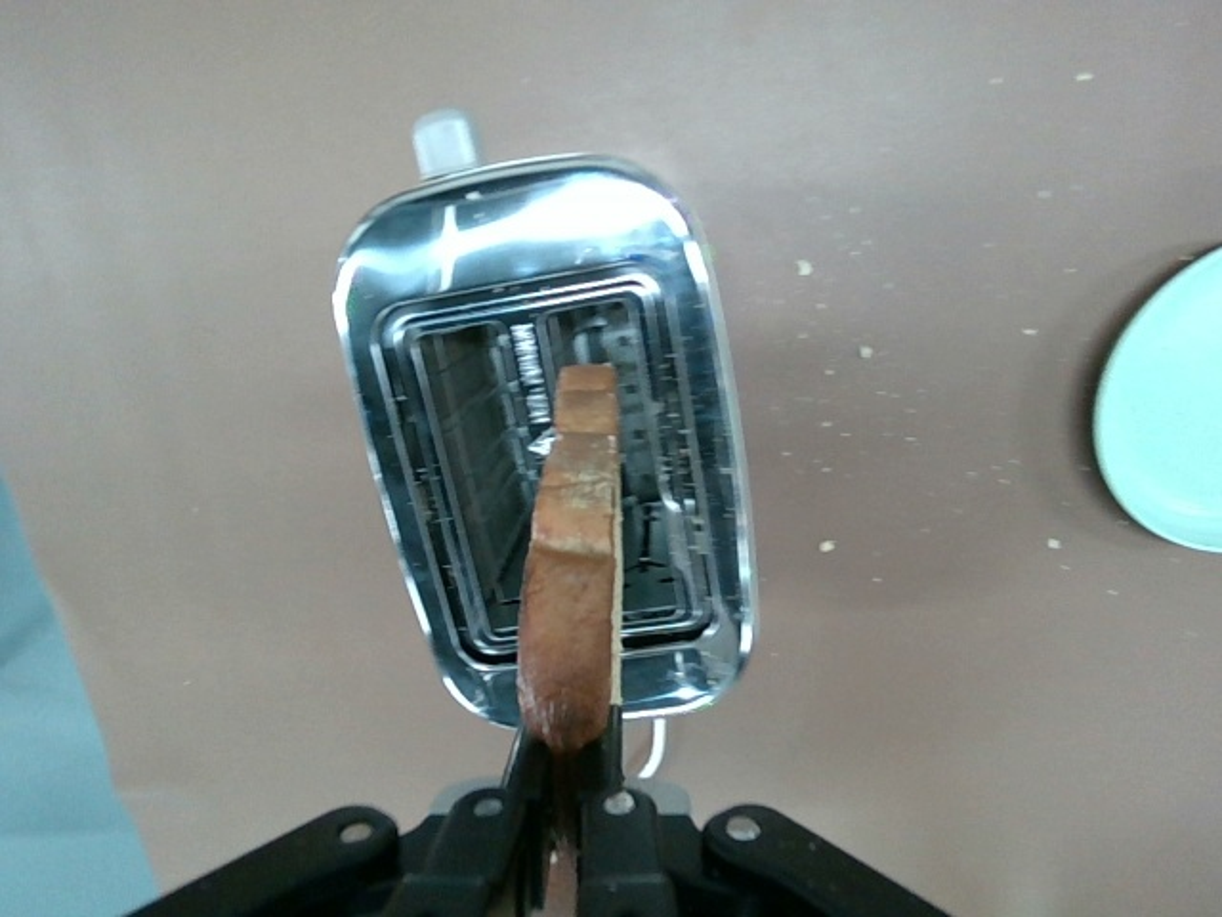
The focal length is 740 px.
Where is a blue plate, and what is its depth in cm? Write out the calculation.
Location: (1159, 390)
Endpoints: (1158, 291), (1158, 533)
Size in the image = 533 − 291 = 242 px
Physical size ≈ 15.3 cm
Depth = focal length × physical size ÷ size in the image = 740 × 15.3 ÷ 242 = 46.8 cm
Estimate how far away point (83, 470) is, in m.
0.520
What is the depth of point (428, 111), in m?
0.437
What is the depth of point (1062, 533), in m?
0.493
